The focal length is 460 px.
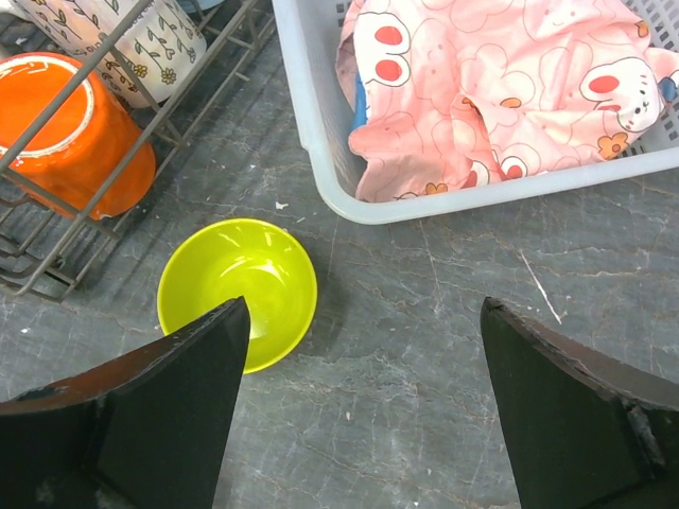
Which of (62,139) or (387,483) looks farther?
(387,483)

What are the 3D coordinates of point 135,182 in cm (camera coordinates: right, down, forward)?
(-14.9, -5.2, 34.5)

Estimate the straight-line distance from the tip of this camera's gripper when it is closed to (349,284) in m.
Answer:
0.233

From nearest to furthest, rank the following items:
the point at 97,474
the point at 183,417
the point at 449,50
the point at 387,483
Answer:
the point at 97,474 → the point at 183,417 → the point at 387,483 → the point at 449,50

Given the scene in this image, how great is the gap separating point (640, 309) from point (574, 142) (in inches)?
5.87

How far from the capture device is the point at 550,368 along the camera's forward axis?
90mm

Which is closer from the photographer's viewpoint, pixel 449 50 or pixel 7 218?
pixel 449 50

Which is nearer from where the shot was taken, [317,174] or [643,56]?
[317,174]

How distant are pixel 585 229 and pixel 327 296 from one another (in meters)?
0.231

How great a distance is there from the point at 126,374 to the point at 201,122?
0.384 m

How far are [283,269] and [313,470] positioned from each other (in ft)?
0.503

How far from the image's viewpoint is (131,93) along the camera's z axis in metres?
0.363

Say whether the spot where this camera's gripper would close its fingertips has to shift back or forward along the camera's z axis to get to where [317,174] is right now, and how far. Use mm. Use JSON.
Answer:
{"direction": "forward", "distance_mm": 147}

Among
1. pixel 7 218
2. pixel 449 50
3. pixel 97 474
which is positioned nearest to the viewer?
pixel 97 474

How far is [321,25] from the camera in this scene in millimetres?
394

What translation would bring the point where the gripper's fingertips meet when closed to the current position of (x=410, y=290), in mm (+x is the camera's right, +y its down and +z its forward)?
(51, 12, 229)

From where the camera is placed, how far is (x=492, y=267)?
1.246ft

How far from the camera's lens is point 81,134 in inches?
11.19

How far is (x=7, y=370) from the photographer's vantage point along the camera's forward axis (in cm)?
37.5

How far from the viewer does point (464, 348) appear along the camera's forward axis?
362 mm

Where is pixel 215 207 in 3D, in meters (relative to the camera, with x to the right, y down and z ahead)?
(-0.107, -0.041, 0.408)

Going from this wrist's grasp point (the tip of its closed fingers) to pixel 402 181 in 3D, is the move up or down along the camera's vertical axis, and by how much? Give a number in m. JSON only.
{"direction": "up", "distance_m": 0.075}

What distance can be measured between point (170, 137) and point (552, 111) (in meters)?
0.333

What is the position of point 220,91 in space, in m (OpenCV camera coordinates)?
(-0.110, -0.151, 0.434)

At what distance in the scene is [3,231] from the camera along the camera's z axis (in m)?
0.409

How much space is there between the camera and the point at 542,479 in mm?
95

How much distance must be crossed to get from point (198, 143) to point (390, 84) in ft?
0.616
